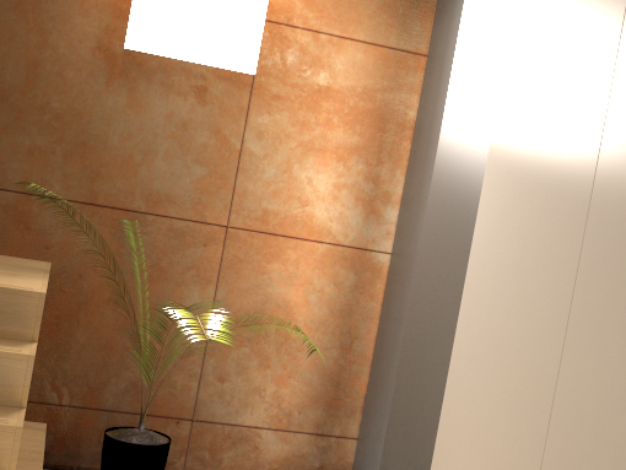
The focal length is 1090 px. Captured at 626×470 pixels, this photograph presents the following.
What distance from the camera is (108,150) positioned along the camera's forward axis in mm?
4941

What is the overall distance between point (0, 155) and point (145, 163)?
62cm

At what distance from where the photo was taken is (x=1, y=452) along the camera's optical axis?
348 centimetres

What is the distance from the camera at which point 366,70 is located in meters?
5.16

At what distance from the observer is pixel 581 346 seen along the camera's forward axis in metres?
2.78

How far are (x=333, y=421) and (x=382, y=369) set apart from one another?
0.39 meters

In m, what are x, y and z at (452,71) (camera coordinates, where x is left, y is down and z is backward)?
(-0.57, -0.66, -4.39)

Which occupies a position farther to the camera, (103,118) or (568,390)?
(103,118)

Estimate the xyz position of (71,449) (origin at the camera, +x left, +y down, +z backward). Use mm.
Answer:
(1088, 972, -5019)

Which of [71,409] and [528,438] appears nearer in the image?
[528,438]

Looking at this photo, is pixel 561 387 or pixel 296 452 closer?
pixel 561 387

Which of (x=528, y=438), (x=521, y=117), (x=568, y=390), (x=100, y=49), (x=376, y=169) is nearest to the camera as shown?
(x=568, y=390)

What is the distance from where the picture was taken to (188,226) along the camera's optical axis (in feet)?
16.6

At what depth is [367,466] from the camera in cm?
508

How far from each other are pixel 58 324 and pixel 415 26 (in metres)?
2.16

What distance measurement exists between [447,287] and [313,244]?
1130mm

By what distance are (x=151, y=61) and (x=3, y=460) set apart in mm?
2100

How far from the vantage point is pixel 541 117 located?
3252mm

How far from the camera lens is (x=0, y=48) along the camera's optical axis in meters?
4.81

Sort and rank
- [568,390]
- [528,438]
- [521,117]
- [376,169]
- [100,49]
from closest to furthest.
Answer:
1. [568,390]
2. [528,438]
3. [521,117]
4. [100,49]
5. [376,169]

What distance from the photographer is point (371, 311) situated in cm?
526

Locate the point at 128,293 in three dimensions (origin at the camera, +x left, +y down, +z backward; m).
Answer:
(0.84, 0.27, -5.01)

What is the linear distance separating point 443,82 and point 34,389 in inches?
90.3
